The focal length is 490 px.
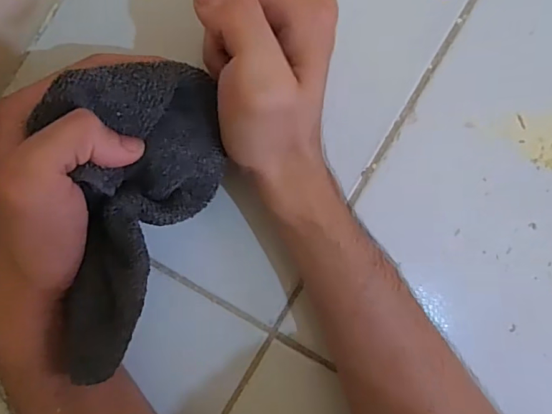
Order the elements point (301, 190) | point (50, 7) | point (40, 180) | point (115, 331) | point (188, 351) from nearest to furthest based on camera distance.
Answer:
1. point (40, 180)
2. point (115, 331)
3. point (301, 190)
4. point (50, 7)
5. point (188, 351)

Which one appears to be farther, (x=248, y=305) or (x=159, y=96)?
(x=248, y=305)

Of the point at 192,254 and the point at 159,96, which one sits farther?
the point at 192,254

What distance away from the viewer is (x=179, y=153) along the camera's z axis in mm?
233

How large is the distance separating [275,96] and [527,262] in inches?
8.71

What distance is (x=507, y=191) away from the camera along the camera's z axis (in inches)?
12.69

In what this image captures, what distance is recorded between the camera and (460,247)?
0.323 m

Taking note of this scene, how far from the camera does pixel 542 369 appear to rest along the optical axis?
1.104 feet

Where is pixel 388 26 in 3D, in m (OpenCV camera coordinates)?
(0.068, -0.109, 0.303)

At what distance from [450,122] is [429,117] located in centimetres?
1.4

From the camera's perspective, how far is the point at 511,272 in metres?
0.328

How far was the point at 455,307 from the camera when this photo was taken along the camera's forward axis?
0.322 metres

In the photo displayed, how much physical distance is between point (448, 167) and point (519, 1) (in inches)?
4.40

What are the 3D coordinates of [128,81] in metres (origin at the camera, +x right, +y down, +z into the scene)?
(-0.064, -0.055, 0.212)

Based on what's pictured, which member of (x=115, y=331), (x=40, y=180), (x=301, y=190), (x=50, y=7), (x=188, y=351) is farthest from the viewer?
(x=188, y=351)

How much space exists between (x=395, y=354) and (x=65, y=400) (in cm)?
16.2

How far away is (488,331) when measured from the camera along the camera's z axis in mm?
328

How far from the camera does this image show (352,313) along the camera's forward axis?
0.257 m

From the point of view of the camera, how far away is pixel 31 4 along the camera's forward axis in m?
0.245

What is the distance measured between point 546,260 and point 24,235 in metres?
0.310

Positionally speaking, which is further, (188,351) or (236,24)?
(188,351)

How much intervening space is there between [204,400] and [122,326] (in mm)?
110

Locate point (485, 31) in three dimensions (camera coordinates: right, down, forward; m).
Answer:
(0.130, -0.109, 0.314)
